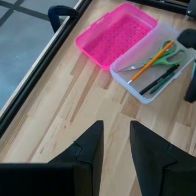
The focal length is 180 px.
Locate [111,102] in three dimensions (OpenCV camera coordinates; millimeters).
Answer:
(33, 11, 436)

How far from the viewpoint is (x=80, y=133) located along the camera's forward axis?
410 mm

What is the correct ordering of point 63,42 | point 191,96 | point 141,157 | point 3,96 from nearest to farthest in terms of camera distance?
point 141,157 < point 191,96 < point 63,42 < point 3,96

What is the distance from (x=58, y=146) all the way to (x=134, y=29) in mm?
394

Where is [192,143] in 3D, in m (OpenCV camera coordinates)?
(0.208, 0.102, 0.380)

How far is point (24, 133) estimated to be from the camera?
0.42 metres

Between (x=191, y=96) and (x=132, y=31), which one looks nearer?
(x=191, y=96)

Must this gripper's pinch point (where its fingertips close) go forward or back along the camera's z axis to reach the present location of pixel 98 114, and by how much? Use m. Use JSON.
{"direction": "forward", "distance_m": 0.318}

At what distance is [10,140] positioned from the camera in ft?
1.37

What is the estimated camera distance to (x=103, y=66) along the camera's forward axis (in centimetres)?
47.1

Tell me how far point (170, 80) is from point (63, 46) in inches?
12.32

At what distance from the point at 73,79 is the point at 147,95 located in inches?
7.81

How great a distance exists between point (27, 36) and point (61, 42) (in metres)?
1.34

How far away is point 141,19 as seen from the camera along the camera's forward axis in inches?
21.24

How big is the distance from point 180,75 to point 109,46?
211 millimetres

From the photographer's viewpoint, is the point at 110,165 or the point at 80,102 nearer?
the point at 110,165

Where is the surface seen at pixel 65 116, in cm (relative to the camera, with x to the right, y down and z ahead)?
(-8.0, 4.4, 43.2)

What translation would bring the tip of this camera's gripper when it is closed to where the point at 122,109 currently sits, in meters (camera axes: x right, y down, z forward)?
(0.047, 0.007, 0.318)

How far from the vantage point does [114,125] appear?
1.349 ft

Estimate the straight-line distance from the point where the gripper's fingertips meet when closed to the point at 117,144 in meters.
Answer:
0.30

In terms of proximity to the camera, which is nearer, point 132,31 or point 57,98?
point 57,98

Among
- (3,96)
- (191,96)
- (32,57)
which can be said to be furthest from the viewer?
(32,57)

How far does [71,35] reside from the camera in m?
0.54

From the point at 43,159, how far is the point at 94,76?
0.24 metres

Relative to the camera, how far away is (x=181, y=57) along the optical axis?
471 millimetres

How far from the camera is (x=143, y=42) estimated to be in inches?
19.53

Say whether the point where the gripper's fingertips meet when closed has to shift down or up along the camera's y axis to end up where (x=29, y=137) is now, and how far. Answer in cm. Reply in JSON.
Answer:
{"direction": "down", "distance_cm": 7.3}
